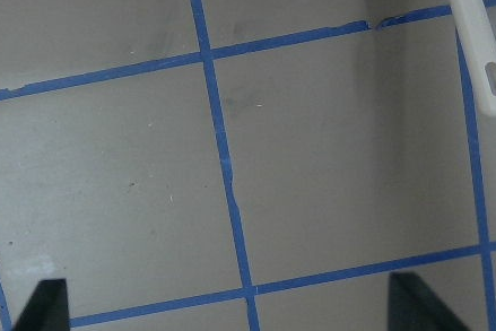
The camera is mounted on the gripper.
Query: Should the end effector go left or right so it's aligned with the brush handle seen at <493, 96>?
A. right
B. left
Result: A. right
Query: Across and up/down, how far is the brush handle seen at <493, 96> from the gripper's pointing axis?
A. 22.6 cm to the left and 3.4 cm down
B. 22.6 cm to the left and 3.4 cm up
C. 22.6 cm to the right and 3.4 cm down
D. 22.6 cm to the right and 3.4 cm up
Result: D. 22.6 cm to the right and 3.4 cm up
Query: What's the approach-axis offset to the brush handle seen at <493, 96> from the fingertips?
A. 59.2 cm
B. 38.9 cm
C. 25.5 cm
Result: C. 25.5 cm
